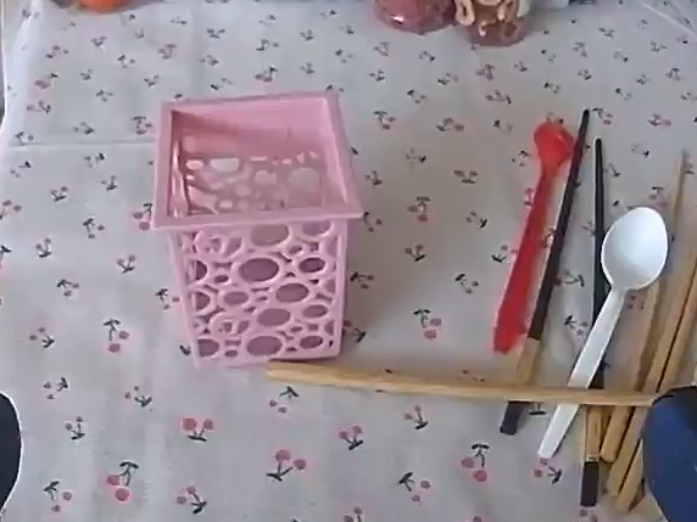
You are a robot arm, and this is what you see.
the pink lattice holder at (252,178) span across = 6.9 centimeters
true length of the pink lattice holder at (252,178) = 11.8 centimeters
lens-to-white spoon at (639,239) distance = 39.0 centimeters
more distant of the pink lattice holder at (252,178) / the red spoon at (551,140) = the red spoon
